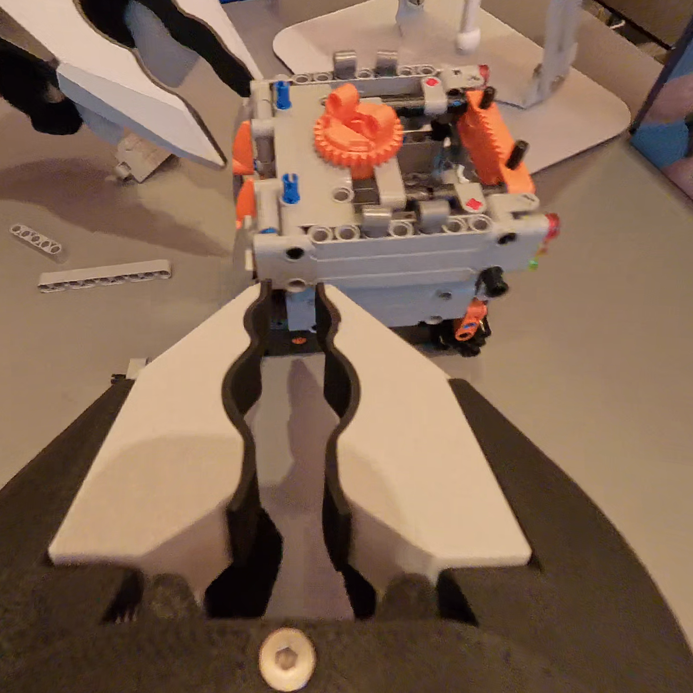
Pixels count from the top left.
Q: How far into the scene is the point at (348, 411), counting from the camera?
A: The estimated depth of the point at (348, 411) from the camera is 9.9 cm.
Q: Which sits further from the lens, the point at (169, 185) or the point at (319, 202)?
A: Comparing the point at (319, 202) with the point at (169, 185), the object at greater depth is the point at (169, 185).
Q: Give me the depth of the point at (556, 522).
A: The point at (556, 522) appears at a camera distance of 7.3 cm.
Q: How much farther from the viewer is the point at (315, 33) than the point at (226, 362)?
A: The front-to-back separation from the point at (226, 362) back to the point at (315, 33) is 27.0 cm.
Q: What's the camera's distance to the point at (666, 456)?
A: Looking through the camera, the point at (666, 456) is about 21.6 cm away.
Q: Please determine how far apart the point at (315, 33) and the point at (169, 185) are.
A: distance from the point at (315, 33) to the point at (169, 185) is roughly 18.9 cm
